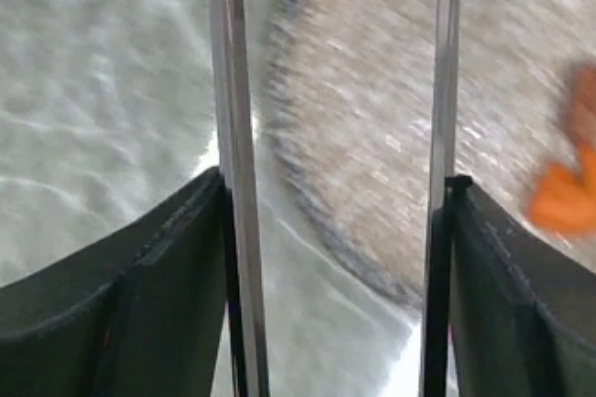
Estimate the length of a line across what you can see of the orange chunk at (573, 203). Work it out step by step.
True size ≈ 4.7 cm
Opposite edges: (550, 161), (591, 237)
Size in the image = √((591 − 550)² + (237 − 161)²) = 86 px
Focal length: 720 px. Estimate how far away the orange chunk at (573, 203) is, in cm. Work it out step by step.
Distance from the camera = focal length × true size / size in the image = 720 × 4.7 / 86 = 39.3 cm
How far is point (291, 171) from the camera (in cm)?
38.8
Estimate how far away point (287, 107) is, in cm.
39.1
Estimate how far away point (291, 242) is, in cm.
40.8
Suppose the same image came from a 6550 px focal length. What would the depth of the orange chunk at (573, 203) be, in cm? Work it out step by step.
Distance from the camera = focal length × true size / size in the image = 6550 × 4.7 / 86 = 358.0 cm
